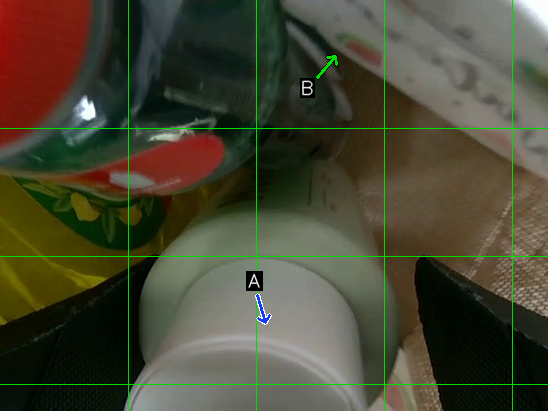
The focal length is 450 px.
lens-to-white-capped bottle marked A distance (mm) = 83
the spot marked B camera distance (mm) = 197
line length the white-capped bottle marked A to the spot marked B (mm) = 148
